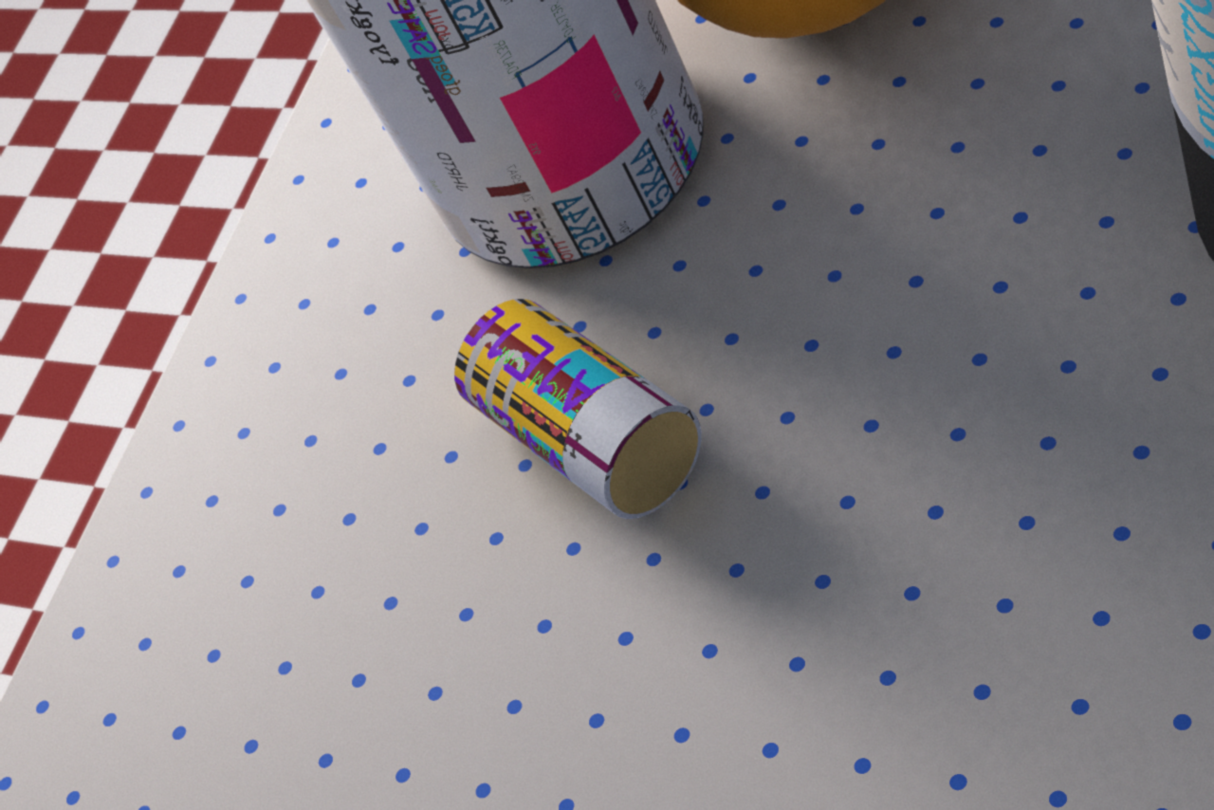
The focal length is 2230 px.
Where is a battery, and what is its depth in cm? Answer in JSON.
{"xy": [578, 408], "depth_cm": 44.7}
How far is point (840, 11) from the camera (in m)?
0.492
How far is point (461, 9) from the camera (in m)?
0.437
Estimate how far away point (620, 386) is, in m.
0.447
